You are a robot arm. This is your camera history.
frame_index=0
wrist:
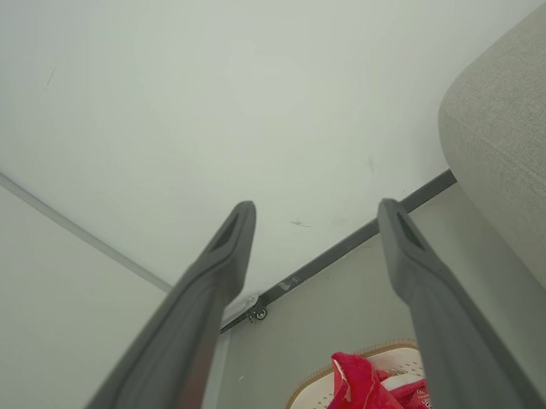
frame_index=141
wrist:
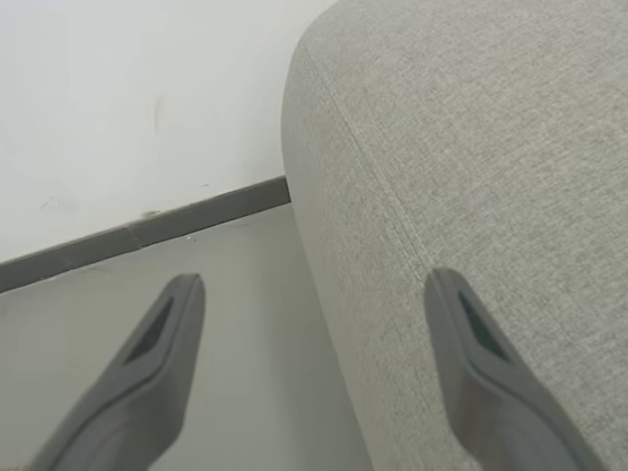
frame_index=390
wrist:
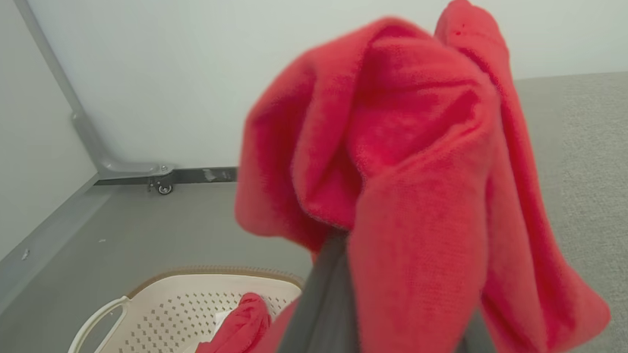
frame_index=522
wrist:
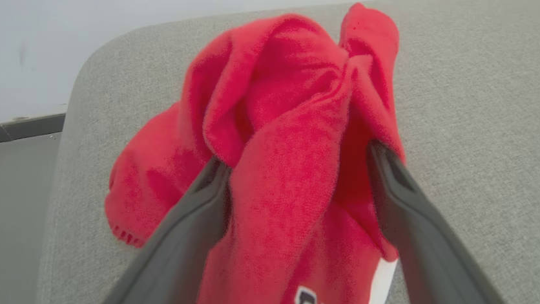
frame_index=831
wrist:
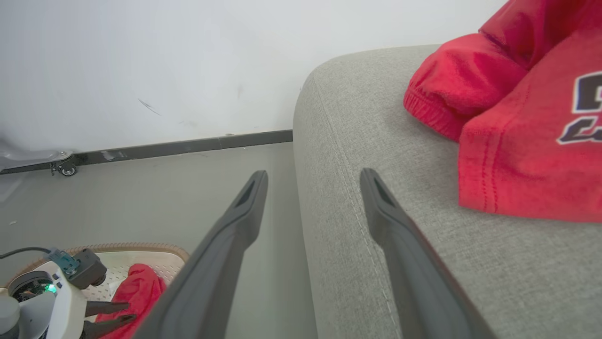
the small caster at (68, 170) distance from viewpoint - 28.3 in.
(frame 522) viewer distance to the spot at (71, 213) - 8.0 in.
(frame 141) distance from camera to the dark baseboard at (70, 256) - 32.5 in.
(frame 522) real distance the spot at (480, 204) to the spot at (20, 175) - 32.4 in.
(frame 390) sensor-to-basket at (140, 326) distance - 24.9 in.
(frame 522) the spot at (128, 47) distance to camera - 13.1 in.
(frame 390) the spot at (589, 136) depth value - 13.6 in.
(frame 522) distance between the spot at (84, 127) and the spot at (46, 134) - 22.9 in.
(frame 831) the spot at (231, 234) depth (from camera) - 3.1 in.
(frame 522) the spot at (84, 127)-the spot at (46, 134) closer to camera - The spot at (84, 127).
